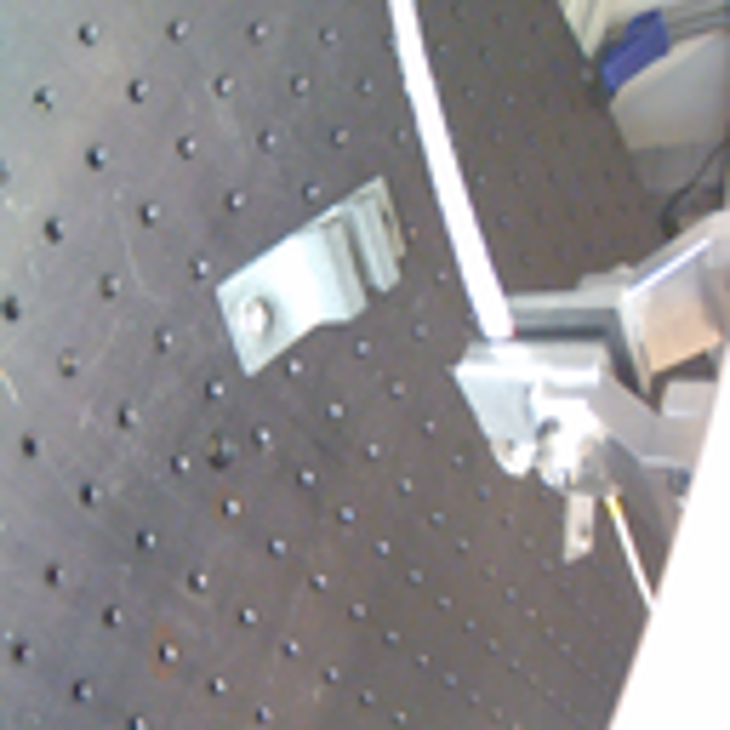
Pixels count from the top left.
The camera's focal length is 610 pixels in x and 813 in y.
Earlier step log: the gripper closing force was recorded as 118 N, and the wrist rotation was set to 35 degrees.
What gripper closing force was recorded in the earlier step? The recorded gripper closing force was 118 N.
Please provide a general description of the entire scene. A bent metal piece with a round feature near one end rests on a dark surface covered with a regular grid of holes. To its right is a silver metal mechanism, with a long white strip or tube extending upward from it. A blue object and some pale items are visible in the upper right corner, and a bright white area fills the lower right edge.
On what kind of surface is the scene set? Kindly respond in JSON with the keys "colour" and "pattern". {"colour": "dark grey", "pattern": "regular grid of small round holes"}
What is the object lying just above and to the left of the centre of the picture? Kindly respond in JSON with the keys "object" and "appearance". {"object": "metal bracket", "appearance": "pale grey, bent into a stepped shape, with a round feature near one end"}
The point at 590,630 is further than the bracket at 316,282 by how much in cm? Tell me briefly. Looks like 15.4 cm.
